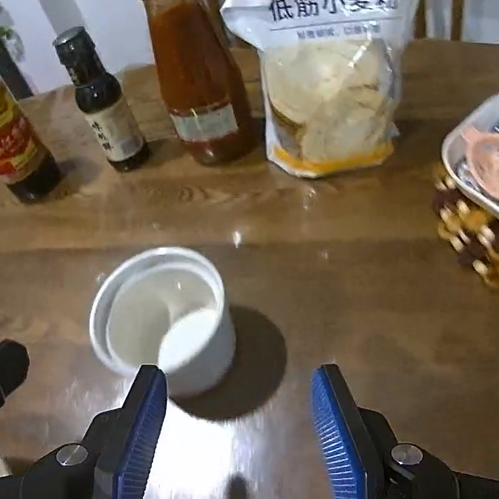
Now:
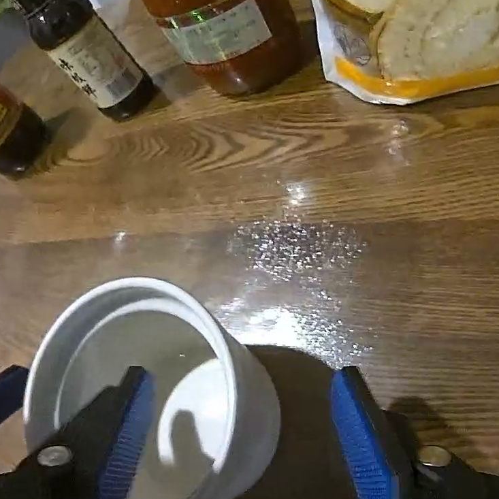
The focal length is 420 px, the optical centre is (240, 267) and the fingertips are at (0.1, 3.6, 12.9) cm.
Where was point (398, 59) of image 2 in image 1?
[311, 150]
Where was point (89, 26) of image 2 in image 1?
[118, 102]
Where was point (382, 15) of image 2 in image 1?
[304, 125]
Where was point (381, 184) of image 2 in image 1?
[296, 221]
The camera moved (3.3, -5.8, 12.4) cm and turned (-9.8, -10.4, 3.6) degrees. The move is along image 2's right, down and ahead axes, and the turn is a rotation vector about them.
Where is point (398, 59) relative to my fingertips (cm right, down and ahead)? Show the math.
In image 1: (311, 150)
Lens distortion: too large to triangulate
Estimated depth ≈ 16.3 cm
Right of the camera ≈ 7.1 cm
Down from the camera ≈ -9.4 cm
Offset = (right, down, depth) - fingertips = (7.1, -9.4, 16.3) - (0.1, 3.6, 12.9) = (7.0, -13.0, 3.4) cm
Would the fingertips close on that exact spot? no
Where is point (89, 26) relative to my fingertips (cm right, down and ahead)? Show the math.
In image 1: (118, 102)
Lens distortion: too large to triangulate
Estimated depth ≈ 22.1 cm
Right of the camera ≈ -9.5 cm
Down from the camera ≈ -15.2 cm
Offset = (right, down, depth) - fingertips = (-9.5, -15.2, 22.1) - (0.1, 3.6, 12.9) = (-9.6, -18.8, 9.2) cm
Would the fingertips close on that exact spot? no
